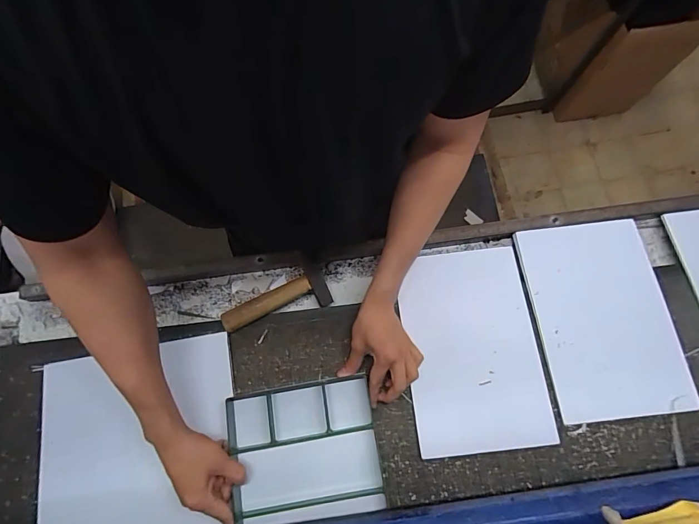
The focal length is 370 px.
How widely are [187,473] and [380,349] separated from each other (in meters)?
0.290

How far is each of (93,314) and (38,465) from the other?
33.1 centimetres

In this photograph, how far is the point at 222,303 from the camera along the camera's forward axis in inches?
24.76

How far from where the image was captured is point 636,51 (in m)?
1.448

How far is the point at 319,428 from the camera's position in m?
0.541

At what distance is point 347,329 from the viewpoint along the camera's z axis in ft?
1.938

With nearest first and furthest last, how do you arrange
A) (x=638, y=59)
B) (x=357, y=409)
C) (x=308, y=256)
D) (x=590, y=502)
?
(x=590, y=502), (x=357, y=409), (x=308, y=256), (x=638, y=59)

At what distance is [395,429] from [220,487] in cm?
25.4

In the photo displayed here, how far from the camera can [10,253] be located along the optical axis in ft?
4.839

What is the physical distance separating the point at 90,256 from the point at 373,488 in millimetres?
450

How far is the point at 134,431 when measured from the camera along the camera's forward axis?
637 millimetres

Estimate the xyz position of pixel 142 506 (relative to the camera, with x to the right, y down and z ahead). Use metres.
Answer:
(-0.335, 0.396, 0.602)

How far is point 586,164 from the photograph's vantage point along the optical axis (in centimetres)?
172.1

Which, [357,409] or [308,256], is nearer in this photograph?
[357,409]

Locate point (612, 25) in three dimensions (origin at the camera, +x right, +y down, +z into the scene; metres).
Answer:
(0.903, -0.811, 1.278)

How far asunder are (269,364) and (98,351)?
23.2 centimetres

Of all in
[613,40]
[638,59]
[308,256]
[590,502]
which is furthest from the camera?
[638,59]

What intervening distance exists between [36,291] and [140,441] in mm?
307

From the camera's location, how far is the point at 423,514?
41.5 cm

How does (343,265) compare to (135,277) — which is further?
(343,265)

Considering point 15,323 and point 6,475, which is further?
point 15,323

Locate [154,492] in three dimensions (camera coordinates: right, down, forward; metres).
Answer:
(-0.324, 0.384, 0.620)

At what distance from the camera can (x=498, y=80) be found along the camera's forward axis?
0.335 meters
